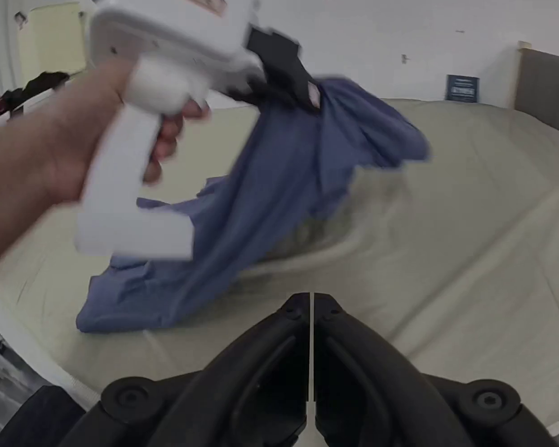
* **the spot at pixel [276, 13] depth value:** 85.3 centimeters
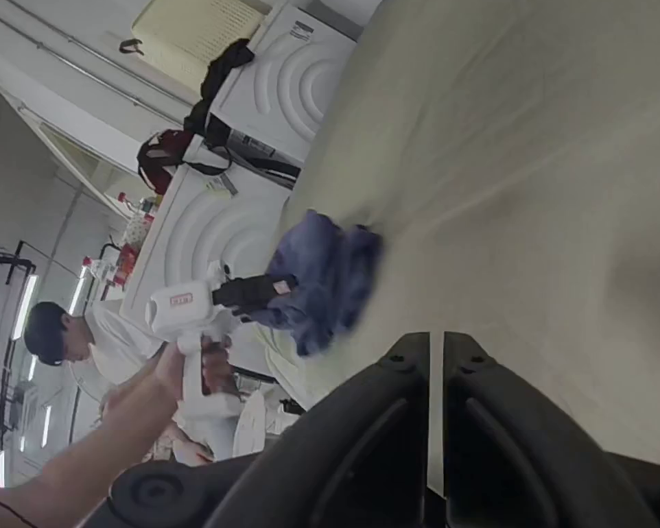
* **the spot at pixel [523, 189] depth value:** 23.5 centimeters
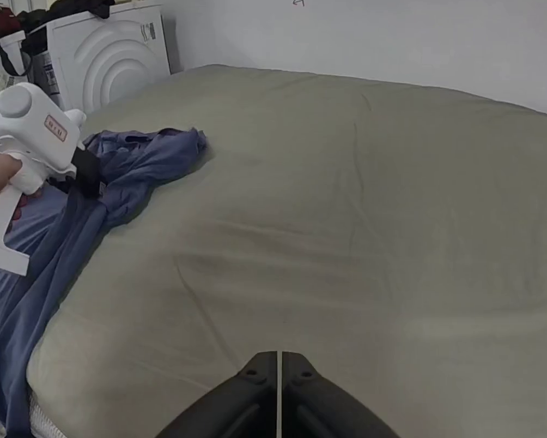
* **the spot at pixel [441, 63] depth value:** 87.4 centimeters
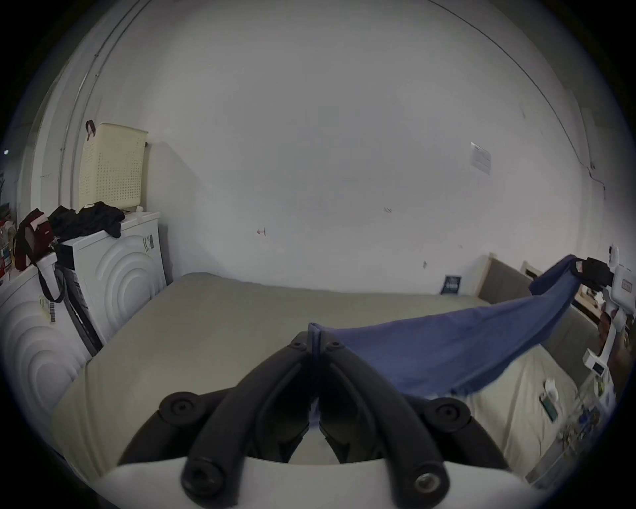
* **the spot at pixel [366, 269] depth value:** 103.9 centimeters
